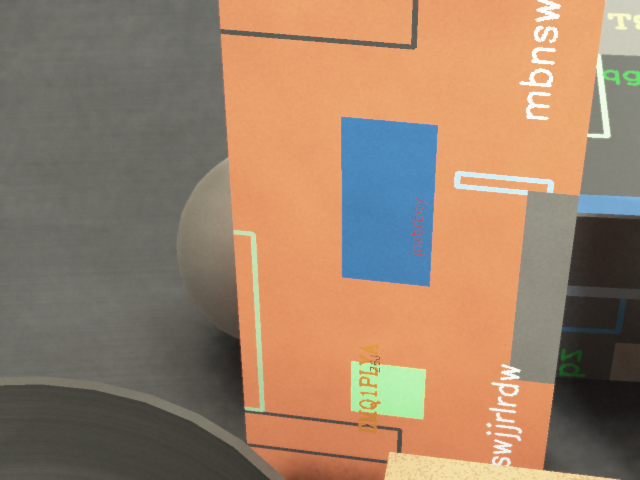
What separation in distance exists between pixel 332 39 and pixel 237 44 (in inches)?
0.88

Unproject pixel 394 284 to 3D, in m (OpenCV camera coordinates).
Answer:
(0.019, 0.011, 0.358)

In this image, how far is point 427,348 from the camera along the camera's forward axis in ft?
1.213

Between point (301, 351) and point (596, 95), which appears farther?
point (596, 95)

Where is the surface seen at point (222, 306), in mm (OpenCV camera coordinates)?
(-31, 21, 439)

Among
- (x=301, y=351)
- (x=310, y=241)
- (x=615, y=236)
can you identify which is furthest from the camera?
(x=615, y=236)

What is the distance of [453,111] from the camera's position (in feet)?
1.056

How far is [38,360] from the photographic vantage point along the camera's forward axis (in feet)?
1.535

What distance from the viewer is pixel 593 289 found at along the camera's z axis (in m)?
0.433

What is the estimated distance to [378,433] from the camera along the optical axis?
0.393 m

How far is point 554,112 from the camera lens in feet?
1.041

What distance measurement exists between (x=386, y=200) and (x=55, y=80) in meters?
0.299

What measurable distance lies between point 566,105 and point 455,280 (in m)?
0.060

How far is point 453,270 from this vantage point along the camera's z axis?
0.351m

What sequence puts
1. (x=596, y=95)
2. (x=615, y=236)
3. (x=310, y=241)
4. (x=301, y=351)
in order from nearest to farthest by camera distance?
(x=310, y=241), (x=301, y=351), (x=615, y=236), (x=596, y=95)

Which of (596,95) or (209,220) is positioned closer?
(209,220)

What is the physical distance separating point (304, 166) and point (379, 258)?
3.3cm

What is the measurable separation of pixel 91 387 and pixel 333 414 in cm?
7.0

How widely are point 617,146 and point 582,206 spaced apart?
35 millimetres

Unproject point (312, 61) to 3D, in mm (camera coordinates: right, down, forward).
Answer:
(-2, -41, 320)

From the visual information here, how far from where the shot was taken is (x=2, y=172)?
55.1cm

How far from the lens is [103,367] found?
0.465 m
